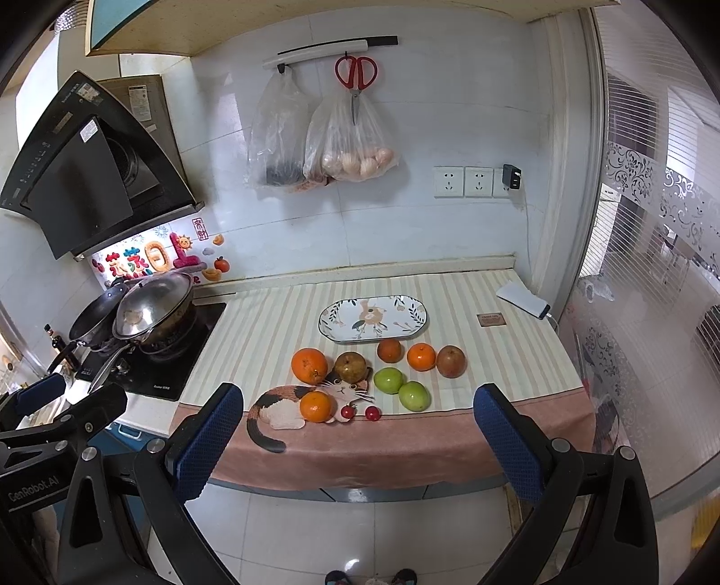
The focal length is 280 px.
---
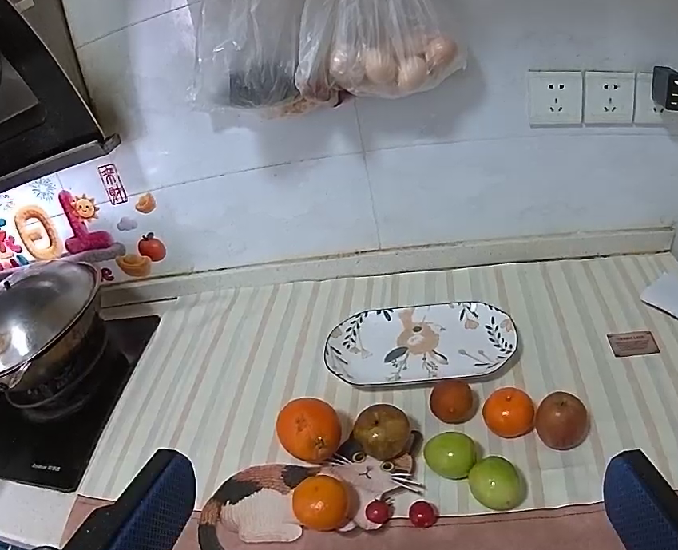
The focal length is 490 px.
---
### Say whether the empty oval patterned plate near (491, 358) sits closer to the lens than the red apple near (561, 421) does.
no

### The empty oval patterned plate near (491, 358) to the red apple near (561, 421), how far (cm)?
approx. 16.7 centimetres

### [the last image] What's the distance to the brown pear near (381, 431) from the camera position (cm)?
approx. 53.9 centimetres

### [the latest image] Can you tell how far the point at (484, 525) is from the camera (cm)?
approx. 45.9 centimetres

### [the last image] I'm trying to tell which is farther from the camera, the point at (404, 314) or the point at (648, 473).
the point at (404, 314)

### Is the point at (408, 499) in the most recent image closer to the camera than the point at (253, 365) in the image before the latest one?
yes

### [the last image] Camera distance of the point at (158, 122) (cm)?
approx. 76.9 centimetres

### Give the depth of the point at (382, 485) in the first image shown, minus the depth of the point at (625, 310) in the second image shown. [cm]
-15.0 centimetres

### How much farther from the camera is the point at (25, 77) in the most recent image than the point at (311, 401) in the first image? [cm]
8.1 centimetres

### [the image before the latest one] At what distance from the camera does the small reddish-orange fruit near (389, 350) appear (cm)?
approx. 59.7 centimetres

